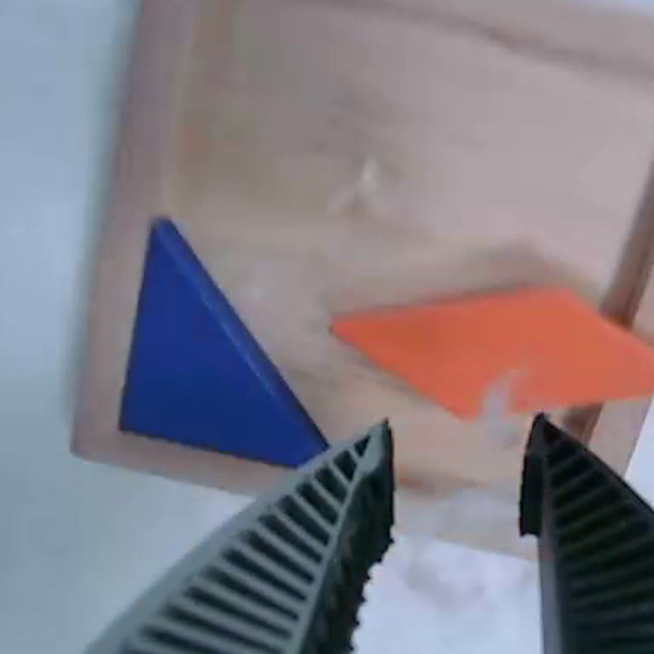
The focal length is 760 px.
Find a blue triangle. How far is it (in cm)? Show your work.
Position in the image: (197, 351)
Endpoints: (120, 419), (246, 330)
Size in pixels = √((246 − 120)² + (419 − 330)²) = 154 px
Actual size ≈ 3.5 cm
Depth = focal length × actual size ÷ size in pixels = 760 × 3.5 ÷ 154 = 17.3 cm
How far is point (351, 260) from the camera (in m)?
0.165
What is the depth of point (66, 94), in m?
0.157
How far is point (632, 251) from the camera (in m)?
0.163
